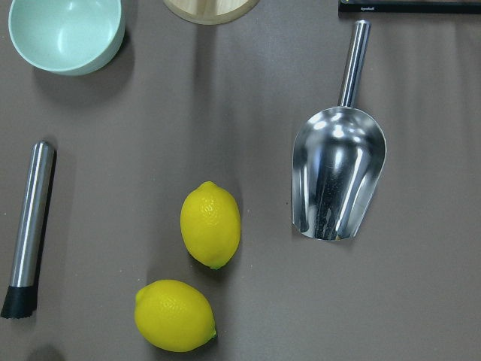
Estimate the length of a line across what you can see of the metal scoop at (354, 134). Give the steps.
Actual size ≈ 8.3 cm
Opposite edges: (310, 118), (385, 145)
Size in pixels = √((385 - 310)² + (145 - 118)²) = 80 px
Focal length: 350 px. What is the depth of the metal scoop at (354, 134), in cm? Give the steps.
Depth = focal length × actual size / size in pixels = 350 × 8.3 / 80 = 36.3 cm
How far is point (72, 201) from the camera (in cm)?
42.8
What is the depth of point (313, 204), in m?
0.385
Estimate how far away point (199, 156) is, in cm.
42.2
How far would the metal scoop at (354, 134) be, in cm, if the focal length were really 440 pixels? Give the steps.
Depth = focal length × actual size / size in pixels = 440 × 8.3 / 80 = 45.7 cm
